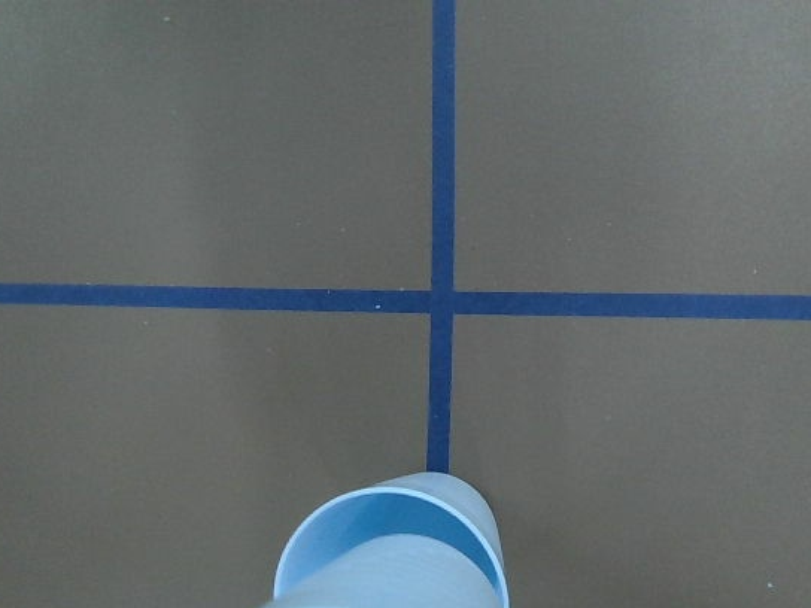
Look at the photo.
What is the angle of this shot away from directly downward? 14 deg
